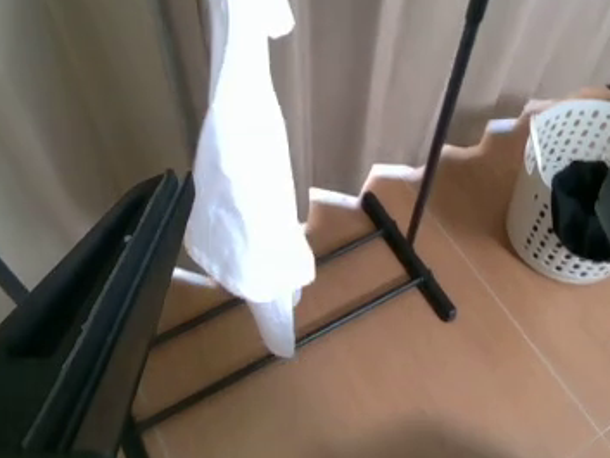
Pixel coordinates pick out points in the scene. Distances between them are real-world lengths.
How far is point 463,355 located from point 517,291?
229 millimetres

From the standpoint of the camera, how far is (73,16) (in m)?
0.774

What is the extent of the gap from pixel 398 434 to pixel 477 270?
18.24 inches

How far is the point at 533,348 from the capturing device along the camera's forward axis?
131.2cm

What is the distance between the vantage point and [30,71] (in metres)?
0.788

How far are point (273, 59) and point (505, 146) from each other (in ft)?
3.145

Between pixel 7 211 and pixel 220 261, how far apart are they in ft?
1.987

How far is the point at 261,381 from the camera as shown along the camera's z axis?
129.3 cm

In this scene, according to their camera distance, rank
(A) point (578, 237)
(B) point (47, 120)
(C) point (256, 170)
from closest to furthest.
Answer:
(C) point (256, 170) → (B) point (47, 120) → (A) point (578, 237)

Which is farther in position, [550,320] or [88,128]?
[550,320]

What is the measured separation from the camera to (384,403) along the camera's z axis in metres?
1.258

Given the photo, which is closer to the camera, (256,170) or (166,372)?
(256,170)

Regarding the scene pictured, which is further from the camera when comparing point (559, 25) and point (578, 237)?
point (559, 25)

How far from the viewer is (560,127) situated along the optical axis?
53.43 inches

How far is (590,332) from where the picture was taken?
1.325m

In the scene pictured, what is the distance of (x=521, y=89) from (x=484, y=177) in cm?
27.2

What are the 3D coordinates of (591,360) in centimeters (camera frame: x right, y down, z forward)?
(67.8, 31.1, 128.8)

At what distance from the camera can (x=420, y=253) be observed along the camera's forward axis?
1455 mm

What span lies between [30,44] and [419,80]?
824 millimetres

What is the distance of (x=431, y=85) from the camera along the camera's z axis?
1297 millimetres

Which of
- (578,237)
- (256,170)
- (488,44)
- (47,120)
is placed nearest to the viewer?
(256,170)

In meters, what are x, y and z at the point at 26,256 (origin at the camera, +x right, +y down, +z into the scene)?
(-0.520, 0.051, 1.110)

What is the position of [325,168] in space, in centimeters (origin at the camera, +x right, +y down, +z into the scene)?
(5.6, -15.6, 143.3)
